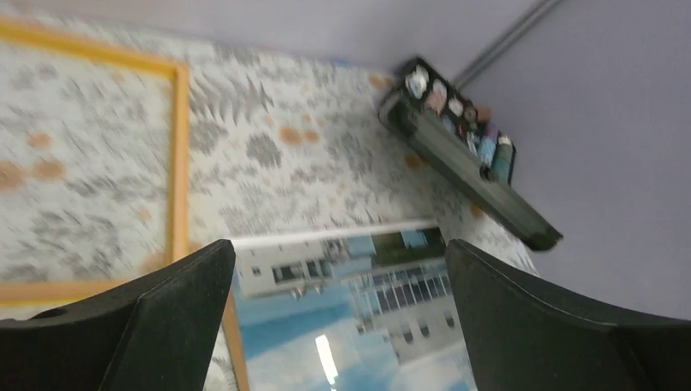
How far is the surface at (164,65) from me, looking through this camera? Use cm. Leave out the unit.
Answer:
52.5
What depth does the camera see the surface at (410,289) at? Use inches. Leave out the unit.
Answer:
22.9
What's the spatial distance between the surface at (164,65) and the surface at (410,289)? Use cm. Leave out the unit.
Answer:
49.8
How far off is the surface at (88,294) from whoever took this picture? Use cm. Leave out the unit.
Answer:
36.4
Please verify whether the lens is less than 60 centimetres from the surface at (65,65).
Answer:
yes
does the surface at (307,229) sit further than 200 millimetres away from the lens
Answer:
yes
